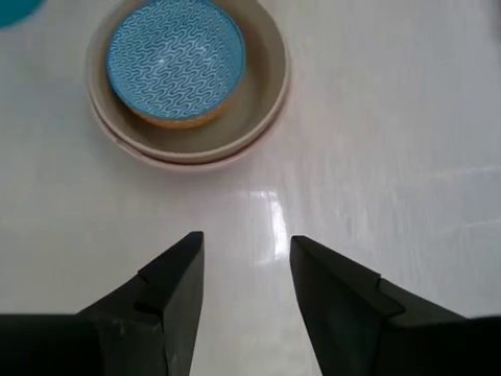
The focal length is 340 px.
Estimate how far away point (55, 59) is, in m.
0.421
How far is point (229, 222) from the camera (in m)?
0.388
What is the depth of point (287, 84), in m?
0.305
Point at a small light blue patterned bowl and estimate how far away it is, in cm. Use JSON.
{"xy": [176, 50], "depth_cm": 31.0}
